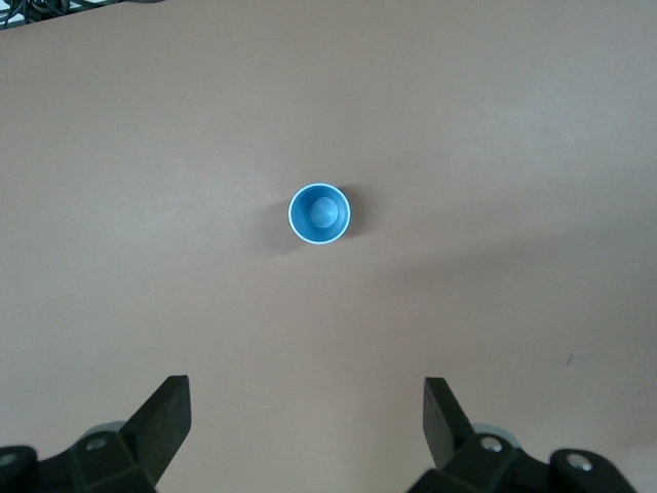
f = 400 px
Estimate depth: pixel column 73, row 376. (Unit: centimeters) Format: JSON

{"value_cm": 64.0}

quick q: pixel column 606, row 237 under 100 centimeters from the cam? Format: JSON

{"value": true}

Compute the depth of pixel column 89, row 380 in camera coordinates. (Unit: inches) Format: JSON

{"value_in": 25.2}

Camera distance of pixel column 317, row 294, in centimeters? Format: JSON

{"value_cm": 62.4}

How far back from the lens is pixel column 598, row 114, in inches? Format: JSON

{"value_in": 23.2}

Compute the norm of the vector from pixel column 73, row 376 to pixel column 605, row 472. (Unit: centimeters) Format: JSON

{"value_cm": 74.5}

